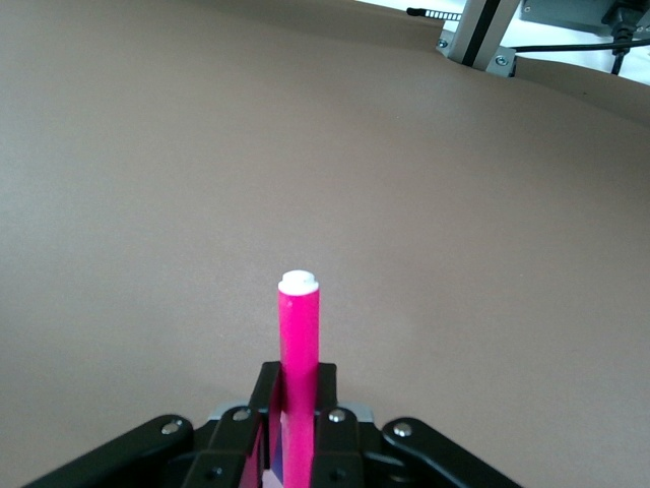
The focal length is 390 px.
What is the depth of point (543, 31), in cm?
41.9
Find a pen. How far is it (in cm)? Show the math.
Position in the image: (299, 346)
Edge pixels: (282, 379), (316, 379)
Size in the image = 316 − 282 = 34 px
Actual size ≈ 1.2 cm
Depth = focal length × actual size / size in the image = 390 × 1.2 / 34 = 13.8 cm
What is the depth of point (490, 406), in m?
0.28
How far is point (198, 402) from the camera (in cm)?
27.8
